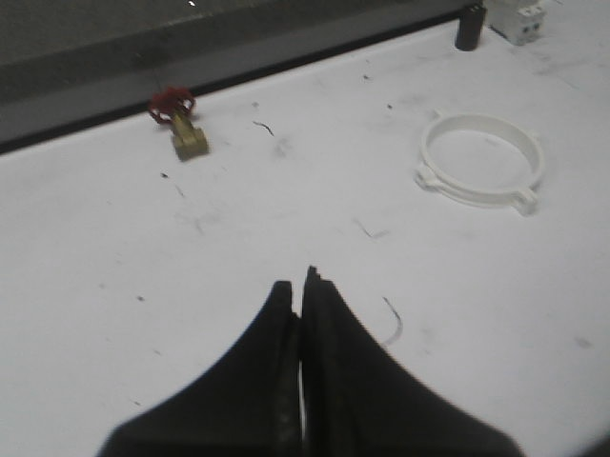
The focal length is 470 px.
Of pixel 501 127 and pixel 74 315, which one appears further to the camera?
pixel 501 127

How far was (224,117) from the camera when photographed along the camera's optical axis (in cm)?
54.9

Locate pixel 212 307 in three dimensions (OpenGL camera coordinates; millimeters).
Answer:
(-77, -82, -386)

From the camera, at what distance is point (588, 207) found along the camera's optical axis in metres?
0.444

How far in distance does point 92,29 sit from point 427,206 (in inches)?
15.27

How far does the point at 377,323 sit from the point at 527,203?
0.600ft

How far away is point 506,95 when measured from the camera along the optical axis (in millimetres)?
564

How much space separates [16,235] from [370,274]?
1.084 feet

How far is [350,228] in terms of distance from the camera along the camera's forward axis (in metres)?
0.436

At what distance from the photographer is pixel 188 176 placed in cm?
48.8

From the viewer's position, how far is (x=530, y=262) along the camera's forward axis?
40.5 cm

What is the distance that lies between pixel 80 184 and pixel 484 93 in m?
0.469

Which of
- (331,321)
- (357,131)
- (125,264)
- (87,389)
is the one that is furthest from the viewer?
(357,131)

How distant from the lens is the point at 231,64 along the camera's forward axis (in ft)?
1.879

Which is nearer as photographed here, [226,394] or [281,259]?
[226,394]

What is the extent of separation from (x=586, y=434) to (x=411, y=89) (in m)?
0.403

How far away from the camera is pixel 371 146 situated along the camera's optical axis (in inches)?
20.13

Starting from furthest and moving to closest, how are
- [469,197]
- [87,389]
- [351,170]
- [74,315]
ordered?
[351,170] → [469,197] → [74,315] → [87,389]

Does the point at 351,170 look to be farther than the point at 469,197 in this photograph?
Yes

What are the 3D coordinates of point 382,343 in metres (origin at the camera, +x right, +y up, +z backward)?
(0.059, -0.105, -0.361)

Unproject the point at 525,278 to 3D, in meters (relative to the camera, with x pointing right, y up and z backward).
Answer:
(0.184, -0.060, -0.395)

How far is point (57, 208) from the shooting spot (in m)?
0.463

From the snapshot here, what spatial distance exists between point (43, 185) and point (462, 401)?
440 mm
